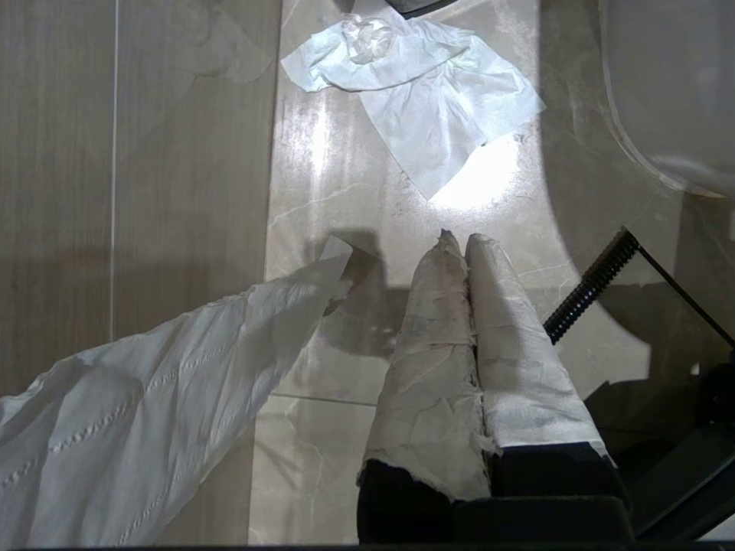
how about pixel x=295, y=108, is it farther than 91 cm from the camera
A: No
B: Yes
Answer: A: No
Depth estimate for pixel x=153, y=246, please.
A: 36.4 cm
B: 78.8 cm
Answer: A: 36.4 cm
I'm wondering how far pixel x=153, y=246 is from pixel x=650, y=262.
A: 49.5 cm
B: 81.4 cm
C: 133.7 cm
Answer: A: 49.5 cm
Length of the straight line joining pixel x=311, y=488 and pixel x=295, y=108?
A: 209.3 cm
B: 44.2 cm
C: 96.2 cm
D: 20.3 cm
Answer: B: 44.2 cm
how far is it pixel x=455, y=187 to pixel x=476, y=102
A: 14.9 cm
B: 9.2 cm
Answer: B: 9.2 cm
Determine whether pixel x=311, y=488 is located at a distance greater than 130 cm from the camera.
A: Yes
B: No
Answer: B: No
